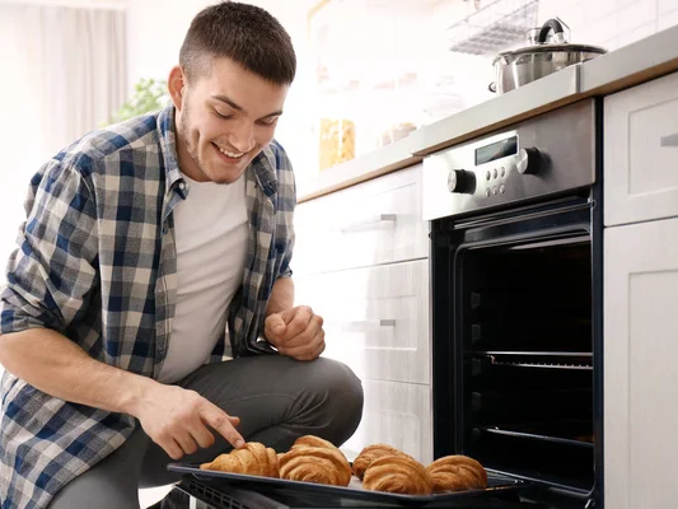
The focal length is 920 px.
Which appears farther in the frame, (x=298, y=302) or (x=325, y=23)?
(x=325, y=23)

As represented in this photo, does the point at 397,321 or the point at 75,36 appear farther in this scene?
the point at 75,36

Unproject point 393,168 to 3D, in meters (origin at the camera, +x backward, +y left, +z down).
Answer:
(-2.25, -0.13, -0.21)

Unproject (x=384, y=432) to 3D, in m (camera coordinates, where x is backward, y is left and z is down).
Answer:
(-2.28, -0.11, 0.44)

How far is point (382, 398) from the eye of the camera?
230 centimetres

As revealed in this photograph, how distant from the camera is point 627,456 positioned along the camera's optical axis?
138 cm

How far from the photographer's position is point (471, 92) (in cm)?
295

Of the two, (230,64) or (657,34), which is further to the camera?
(230,64)

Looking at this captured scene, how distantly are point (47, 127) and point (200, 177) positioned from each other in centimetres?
461

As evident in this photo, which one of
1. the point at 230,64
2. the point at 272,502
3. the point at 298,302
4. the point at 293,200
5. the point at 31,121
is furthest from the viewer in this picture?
the point at 31,121

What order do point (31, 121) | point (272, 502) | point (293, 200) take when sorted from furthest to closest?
point (31, 121), point (293, 200), point (272, 502)

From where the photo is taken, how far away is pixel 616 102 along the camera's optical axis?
1.45m

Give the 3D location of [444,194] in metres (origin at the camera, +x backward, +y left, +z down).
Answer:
(-1.95, -0.22, -0.13)

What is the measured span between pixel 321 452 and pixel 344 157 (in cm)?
189

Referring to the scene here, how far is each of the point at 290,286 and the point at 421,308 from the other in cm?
30

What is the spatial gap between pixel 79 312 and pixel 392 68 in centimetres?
213

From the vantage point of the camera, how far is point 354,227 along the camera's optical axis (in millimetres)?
2439

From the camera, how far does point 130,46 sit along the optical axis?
628 cm

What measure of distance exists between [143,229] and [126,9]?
5.03 meters

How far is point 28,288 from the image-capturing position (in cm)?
165

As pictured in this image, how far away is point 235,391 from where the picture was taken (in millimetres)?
1871

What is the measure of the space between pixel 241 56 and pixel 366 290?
929mm

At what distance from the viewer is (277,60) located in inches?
65.4
